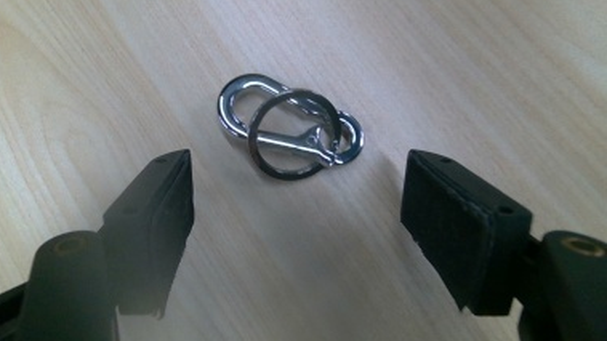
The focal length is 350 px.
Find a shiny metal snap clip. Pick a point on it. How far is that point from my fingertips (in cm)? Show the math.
Where the fingertips would meet: pixel (294, 172), depth ≈ 11.2 cm
Shiny metal snap clip: pixel (306, 146), depth ≈ 11.5 cm
Ahead = object depth − fingertip depth = 11.5 − 11.2 = 0.3 cm
Right of the fingertips ≈ 0.4 cm
Down from the fingertips ≈ -0.8 cm
Straight-line distance = √(ahead² + right² + down²) = √(0.3² + 0.4² + (-0.8)²) = 0.9 cm
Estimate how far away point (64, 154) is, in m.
0.12
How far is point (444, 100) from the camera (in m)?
0.12
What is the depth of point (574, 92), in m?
0.12
